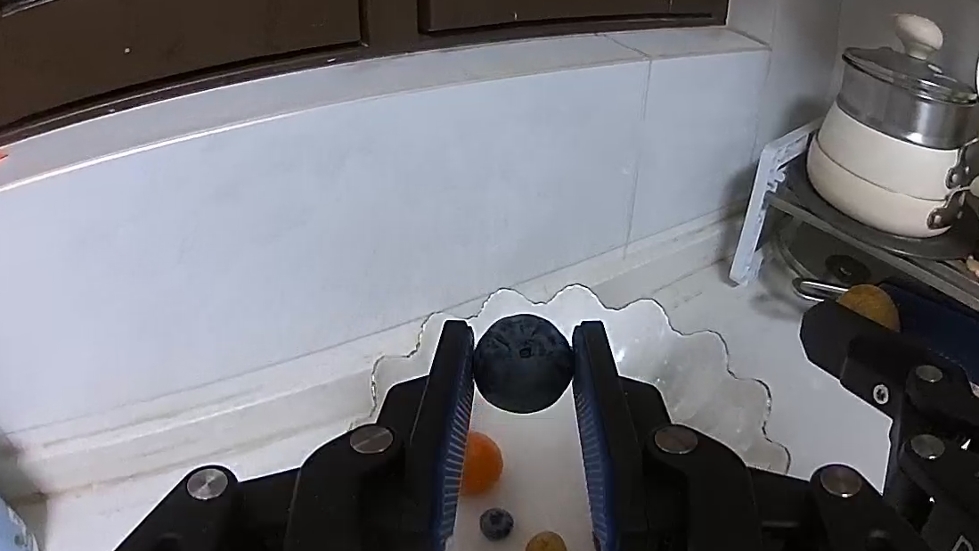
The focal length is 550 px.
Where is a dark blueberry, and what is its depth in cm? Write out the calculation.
Position in the image: (520, 357)
Edges: (487, 330), (557, 400)
Size in the image = sqrt((557 - 487)^2 + (400 - 330)^2) = 99 px
Real size ≈ 2.2 cm
Distance = focal length * real size / size in the image = 550 * 2.2 / 99 = 12.2 cm
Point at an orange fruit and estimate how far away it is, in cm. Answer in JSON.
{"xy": [481, 455], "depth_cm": 33.9}
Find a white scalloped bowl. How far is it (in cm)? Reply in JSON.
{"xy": [540, 487], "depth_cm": 35.0}
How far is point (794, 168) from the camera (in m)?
0.519
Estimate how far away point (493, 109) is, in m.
0.379
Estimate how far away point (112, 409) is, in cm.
30.2
